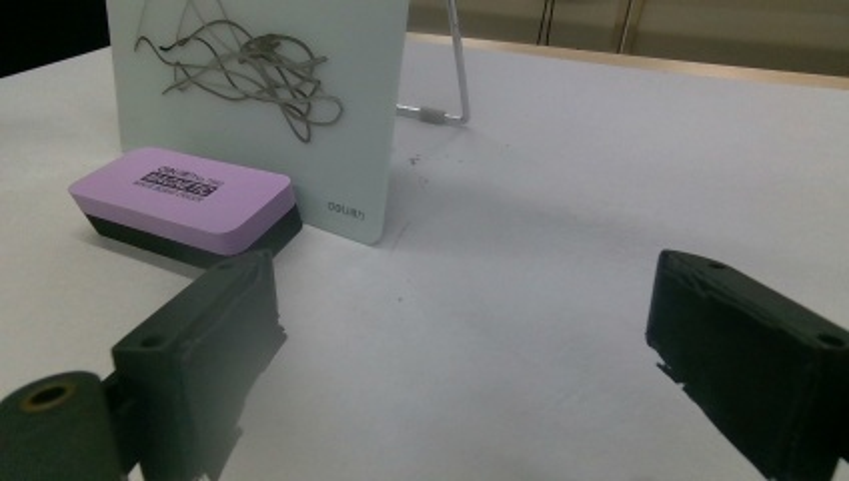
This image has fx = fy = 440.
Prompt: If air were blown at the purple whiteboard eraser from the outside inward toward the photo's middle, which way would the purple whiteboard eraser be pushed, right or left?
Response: right

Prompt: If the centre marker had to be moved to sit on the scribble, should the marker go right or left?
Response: left

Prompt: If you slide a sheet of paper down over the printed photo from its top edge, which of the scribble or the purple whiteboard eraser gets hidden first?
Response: the scribble

